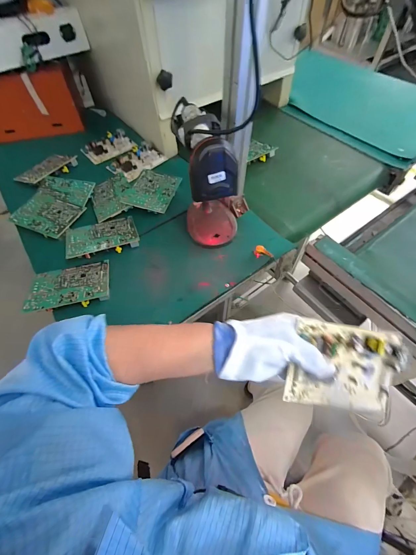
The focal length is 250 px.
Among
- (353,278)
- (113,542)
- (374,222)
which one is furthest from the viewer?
(374,222)

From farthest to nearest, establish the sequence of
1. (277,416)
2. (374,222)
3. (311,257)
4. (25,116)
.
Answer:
(25,116), (374,222), (277,416), (311,257)

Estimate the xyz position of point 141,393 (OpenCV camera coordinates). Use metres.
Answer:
(-0.305, 0.531, 1.164)

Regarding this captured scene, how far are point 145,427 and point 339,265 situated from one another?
108.1cm

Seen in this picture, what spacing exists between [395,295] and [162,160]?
0.620 meters

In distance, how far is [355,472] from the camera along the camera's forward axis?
513mm

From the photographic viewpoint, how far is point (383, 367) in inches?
12.49

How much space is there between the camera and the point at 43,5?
0.637 meters

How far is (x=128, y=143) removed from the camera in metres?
0.746

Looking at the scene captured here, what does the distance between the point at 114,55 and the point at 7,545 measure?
100.1cm

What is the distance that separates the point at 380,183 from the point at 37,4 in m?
0.975

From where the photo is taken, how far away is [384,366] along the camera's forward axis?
31.8cm

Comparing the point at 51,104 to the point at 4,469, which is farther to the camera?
the point at 51,104

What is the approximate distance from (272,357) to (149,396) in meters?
1.056

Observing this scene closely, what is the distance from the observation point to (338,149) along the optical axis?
2.319 feet

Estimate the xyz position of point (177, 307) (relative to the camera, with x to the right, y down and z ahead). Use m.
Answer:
(-0.054, 0.054, 0.455)

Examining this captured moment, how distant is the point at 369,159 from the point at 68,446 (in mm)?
843

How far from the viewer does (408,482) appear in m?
0.885

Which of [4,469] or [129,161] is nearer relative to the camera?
[4,469]

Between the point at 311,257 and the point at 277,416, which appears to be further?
the point at 277,416

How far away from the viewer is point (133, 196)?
56.4cm

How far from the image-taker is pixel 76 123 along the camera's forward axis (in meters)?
0.785

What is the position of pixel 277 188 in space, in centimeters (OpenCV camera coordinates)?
(17.2, -21.9, 62.9)
